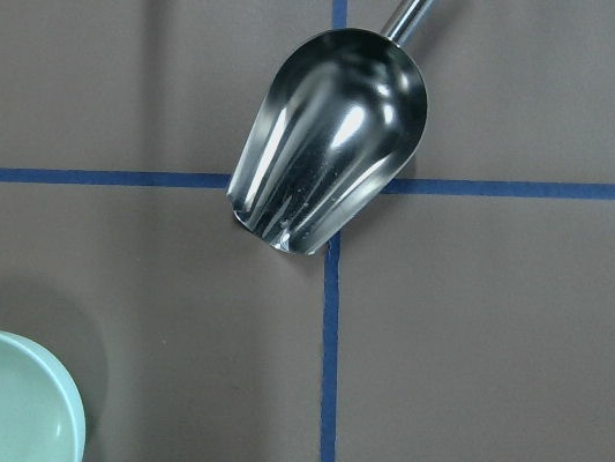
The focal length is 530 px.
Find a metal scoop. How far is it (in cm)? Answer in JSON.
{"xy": [338, 126], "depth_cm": 34.3}
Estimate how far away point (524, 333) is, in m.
0.345
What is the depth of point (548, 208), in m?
0.349
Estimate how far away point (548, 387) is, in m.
0.341
